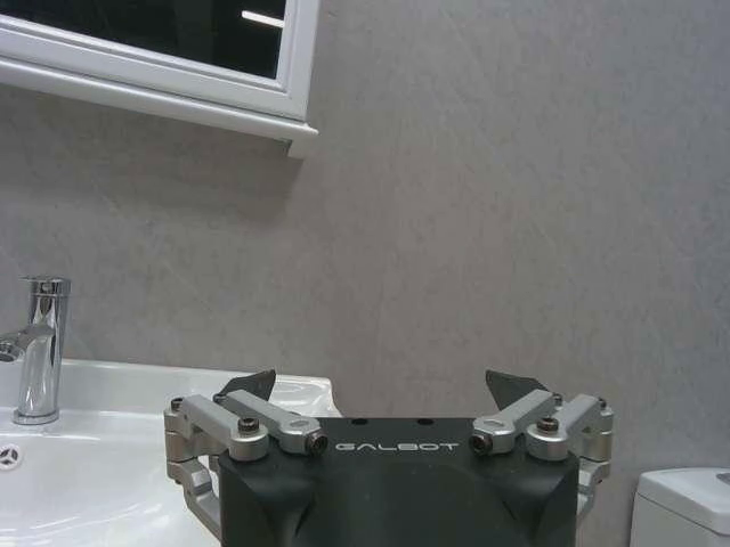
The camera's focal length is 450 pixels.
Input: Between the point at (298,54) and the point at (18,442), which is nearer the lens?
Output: The point at (18,442)
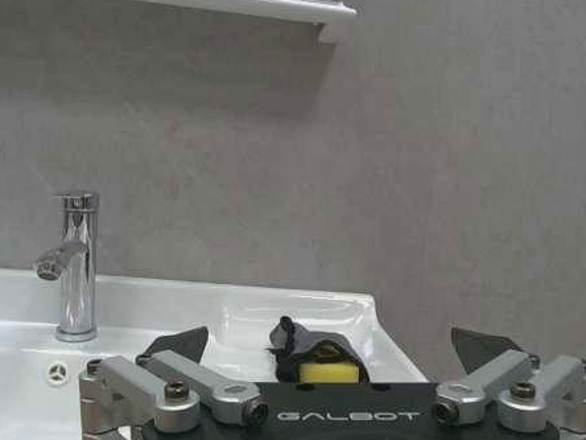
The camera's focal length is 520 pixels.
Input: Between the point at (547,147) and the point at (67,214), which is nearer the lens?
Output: The point at (67,214)
